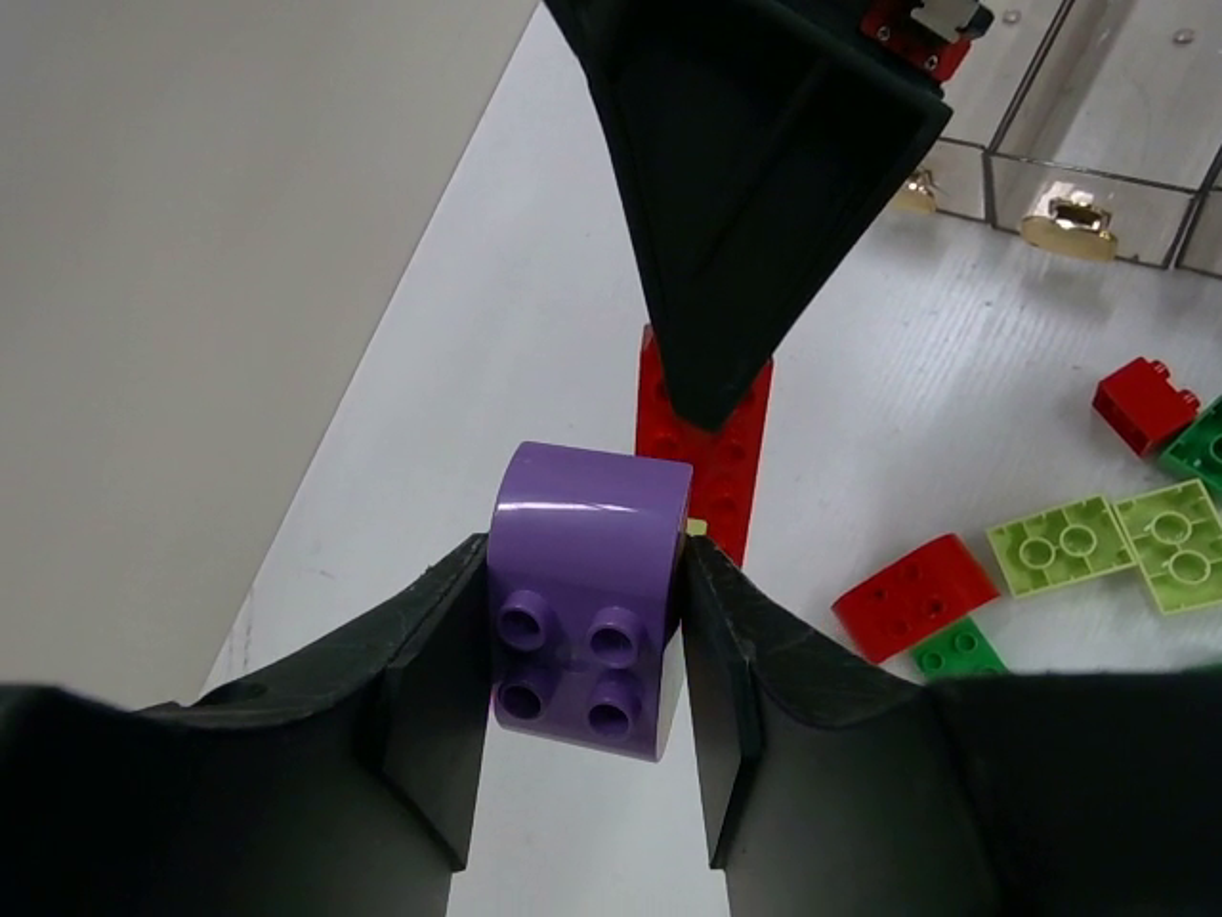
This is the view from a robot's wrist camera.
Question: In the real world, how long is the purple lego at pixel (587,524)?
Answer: 0.052 m

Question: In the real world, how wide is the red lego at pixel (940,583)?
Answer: 0.031 m

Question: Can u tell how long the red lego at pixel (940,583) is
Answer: 0.060 m

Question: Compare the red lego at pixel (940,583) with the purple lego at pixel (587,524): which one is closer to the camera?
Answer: the purple lego

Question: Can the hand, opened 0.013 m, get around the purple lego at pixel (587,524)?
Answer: no

